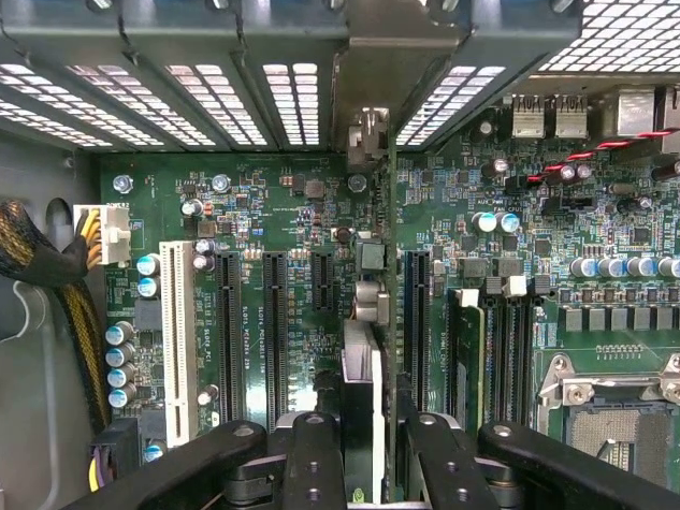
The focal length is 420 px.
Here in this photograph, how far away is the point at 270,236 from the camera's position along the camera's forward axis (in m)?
0.184

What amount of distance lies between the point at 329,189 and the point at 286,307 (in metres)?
0.055

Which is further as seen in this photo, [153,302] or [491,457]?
[153,302]

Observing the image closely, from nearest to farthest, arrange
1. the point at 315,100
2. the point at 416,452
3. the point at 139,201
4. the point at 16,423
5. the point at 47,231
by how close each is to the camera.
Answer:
1. the point at 416,452
2. the point at 315,100
3. the point at 16,423
4. the point at 47,231
5. the point at 139,201

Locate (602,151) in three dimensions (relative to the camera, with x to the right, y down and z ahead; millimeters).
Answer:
(116, -46, 186)

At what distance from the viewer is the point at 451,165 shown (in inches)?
7.31

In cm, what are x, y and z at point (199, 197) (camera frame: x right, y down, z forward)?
(-6.1, -2.5, 18.2)

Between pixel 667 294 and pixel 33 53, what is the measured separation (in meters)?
0.243

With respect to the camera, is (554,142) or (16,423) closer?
(16,423)

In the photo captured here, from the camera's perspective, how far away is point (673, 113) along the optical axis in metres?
0.159

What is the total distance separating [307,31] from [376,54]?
0.051 ft

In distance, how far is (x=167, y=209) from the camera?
0.181m

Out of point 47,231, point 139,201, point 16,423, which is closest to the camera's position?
point 16,423

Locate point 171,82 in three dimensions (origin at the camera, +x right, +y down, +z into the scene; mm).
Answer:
(-39, -40, 97)

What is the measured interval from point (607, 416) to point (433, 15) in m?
0.196

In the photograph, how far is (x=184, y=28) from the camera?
0.074 m

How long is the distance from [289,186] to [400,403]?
0.338 ft

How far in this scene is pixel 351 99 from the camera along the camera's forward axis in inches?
4.40

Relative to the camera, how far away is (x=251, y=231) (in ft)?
0.602

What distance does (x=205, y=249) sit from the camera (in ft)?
0.576

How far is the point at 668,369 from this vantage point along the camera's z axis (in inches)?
7.63

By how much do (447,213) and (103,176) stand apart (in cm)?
14.9

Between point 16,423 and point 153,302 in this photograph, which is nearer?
point 16,423
